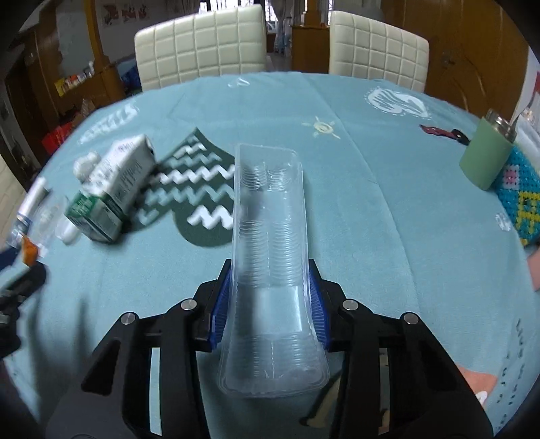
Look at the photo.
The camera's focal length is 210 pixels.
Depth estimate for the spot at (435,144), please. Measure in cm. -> Its depth is about 23.0 cm.
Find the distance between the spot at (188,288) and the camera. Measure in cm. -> Close to 12.4 cm.
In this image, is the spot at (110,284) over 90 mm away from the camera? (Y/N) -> Y
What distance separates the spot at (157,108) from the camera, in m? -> 0.309 m.
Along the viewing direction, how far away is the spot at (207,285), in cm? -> About 9.2 cm.
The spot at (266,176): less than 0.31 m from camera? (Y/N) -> Y
